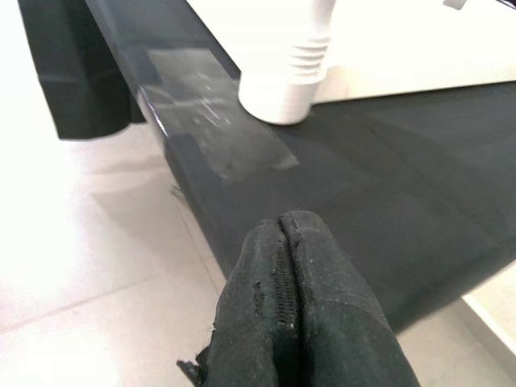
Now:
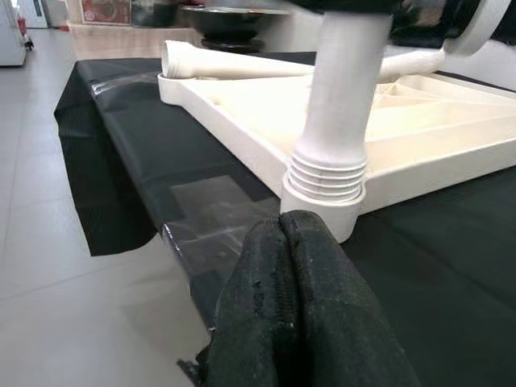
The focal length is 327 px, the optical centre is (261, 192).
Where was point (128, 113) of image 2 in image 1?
out of view
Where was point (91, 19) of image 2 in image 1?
out of view
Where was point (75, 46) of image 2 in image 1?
out of view
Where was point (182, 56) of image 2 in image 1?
out of view
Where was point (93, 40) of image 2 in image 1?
out of view
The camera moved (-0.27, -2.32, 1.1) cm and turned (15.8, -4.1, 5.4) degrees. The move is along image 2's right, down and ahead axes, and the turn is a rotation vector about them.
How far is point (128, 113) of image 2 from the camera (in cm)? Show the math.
Same point in image 1: out of view, so can't triangulate
Depth ~ 41.2 cm
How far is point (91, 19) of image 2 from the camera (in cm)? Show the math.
Same point in image 1: out of view, so can't triangulate
Depth ~ 115.4 cm
